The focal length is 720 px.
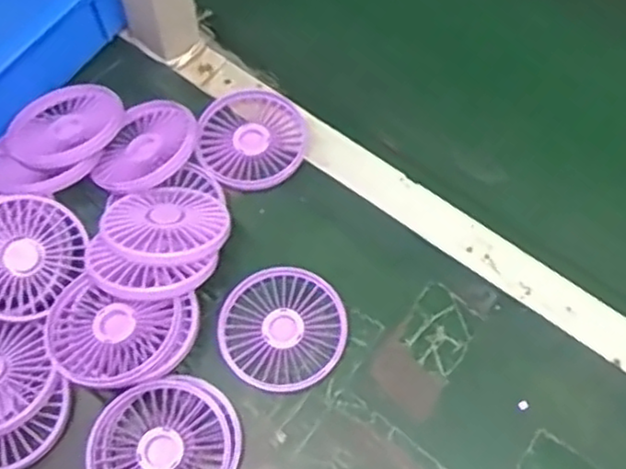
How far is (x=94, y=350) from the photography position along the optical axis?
0.482 meters

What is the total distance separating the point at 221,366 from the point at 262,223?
4.50 inches

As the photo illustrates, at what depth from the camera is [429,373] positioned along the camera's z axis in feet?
1.632

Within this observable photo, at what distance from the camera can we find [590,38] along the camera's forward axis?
2.482 ft

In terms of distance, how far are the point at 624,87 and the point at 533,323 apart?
398mm

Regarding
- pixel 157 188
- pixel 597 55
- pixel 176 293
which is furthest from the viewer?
pixel 597 55

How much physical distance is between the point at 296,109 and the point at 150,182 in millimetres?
136

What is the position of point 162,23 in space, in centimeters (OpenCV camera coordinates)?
(-11.7, -16.5, 56.4)

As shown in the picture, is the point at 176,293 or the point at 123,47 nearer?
the point at 176,293

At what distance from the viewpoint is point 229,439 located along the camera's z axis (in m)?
0.476

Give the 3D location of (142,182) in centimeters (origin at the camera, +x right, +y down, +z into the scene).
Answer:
(-12.4, -3.8, 52.4)

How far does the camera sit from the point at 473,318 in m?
0.512

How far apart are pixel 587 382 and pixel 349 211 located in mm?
210

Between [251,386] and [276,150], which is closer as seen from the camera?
[251,386]

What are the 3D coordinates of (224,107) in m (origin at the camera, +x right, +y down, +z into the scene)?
(-0.071, -0.103, 0.580)

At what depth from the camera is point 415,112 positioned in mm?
790

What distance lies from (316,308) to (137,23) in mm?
263

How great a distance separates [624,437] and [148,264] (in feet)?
1.107

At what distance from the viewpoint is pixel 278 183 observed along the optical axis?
1.828 feet

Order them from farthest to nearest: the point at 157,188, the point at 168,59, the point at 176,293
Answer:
the point at 168,59 > the point at 157,188 > the point at 176,293

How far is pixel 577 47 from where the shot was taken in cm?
76.2

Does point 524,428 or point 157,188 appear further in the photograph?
point 157,188

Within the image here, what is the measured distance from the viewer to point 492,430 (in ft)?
1.576
